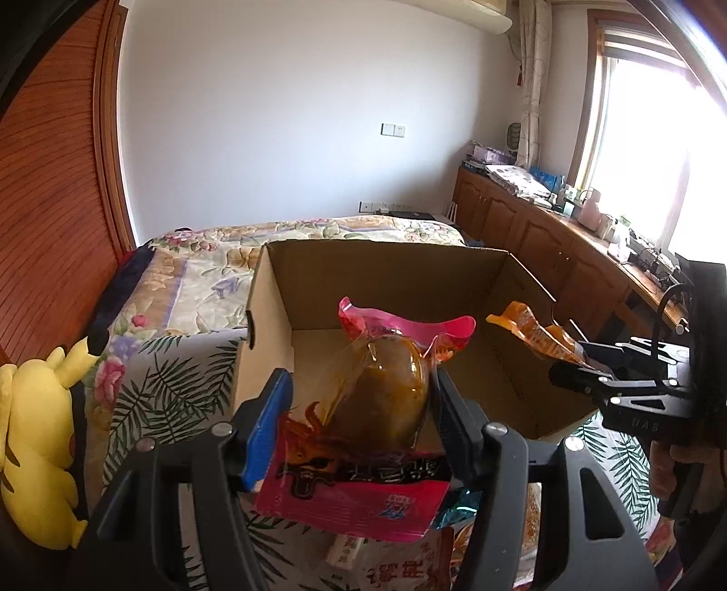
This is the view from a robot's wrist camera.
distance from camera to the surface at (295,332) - 0.35 m
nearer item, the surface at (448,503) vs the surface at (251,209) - the surface at (448,503)
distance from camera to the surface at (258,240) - 1.03 m
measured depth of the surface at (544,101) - 1.27 m
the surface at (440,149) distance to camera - 1.81 m
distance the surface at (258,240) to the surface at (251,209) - 0.93 m
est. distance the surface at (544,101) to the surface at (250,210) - 2.29 m
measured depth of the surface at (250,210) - 1.79 m
